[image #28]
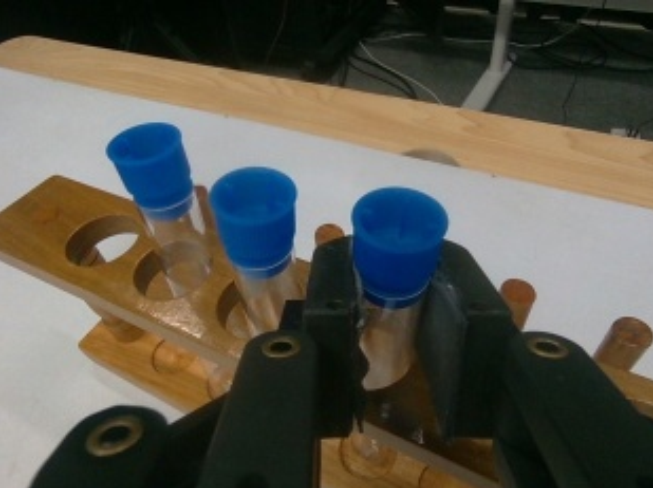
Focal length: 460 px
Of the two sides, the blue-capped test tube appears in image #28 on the left.
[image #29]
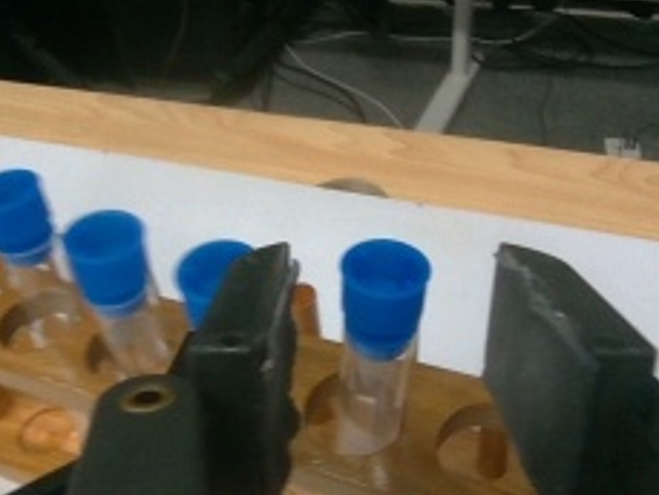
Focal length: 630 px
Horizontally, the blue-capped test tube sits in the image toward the left.
